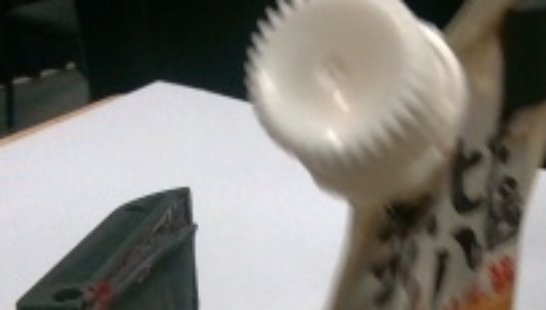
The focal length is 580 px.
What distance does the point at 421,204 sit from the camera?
3.96 inches

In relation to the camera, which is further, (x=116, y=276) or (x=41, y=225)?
(x=41, y=225)

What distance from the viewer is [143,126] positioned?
2.034 ft

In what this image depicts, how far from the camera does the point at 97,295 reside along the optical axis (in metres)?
0.074

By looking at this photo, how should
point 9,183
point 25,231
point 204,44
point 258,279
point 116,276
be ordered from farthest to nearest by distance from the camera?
point 204,44, point 9,183, point 25,231, point 258,279, point 116,276

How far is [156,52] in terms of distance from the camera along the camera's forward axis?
1.639 metres

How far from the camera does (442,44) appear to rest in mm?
95

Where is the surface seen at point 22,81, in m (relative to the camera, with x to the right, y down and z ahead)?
(-1.037, -0.300, 2.621)

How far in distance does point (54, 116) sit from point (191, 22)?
1030 millimetres

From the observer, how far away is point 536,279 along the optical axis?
1.241 ft

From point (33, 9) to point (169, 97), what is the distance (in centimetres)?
143.2

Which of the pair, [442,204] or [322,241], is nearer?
[442,204]

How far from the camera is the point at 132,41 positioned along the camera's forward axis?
5.343 ft

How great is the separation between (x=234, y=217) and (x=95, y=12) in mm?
1260

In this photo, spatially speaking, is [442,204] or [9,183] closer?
[442,204]

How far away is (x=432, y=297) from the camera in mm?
108

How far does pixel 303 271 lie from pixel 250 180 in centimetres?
13.9

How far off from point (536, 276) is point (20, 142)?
476 mm

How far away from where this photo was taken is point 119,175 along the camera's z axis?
524 millimetres

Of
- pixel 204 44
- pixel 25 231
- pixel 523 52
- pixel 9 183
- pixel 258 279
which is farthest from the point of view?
pixel 204 44

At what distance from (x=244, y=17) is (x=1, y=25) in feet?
4.791

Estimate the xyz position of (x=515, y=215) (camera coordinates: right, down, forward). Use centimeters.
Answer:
(5.4, 1.3, 12.4)

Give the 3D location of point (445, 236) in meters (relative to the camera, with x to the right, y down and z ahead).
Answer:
(0.033, 0.016, 0.108)
